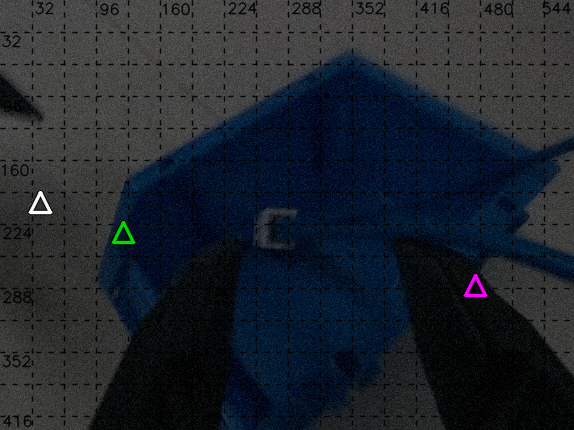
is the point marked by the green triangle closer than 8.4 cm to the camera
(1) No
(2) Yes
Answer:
(1)
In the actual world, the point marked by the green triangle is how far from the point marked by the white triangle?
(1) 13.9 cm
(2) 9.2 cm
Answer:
(1)
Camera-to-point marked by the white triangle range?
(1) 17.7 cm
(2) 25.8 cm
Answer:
(2)
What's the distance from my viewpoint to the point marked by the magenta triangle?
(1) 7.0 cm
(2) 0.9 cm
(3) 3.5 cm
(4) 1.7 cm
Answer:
(1)
